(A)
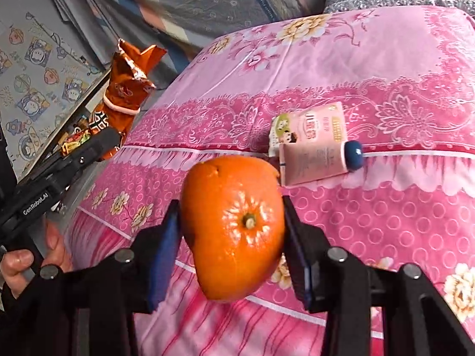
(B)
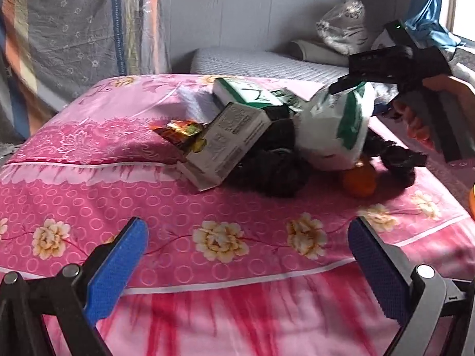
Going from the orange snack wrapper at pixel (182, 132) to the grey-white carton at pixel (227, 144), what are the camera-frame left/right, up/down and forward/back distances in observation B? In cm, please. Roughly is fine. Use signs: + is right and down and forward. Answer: (6, 2, -3)
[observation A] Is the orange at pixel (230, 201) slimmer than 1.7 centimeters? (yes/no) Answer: no
